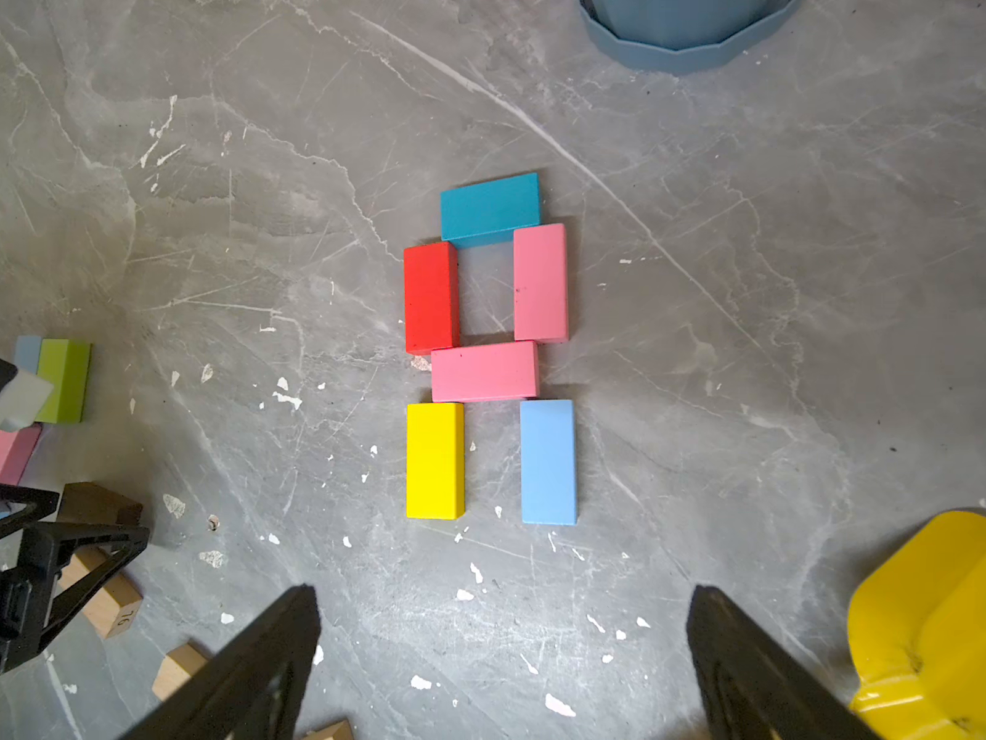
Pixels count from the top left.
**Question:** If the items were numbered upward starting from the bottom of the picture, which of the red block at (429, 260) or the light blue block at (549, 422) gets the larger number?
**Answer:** the red block

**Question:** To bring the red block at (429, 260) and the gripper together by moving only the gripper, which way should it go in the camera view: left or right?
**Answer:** left

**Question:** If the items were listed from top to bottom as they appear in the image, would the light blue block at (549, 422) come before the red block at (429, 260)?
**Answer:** no

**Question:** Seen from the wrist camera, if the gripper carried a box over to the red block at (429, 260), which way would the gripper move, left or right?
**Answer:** left

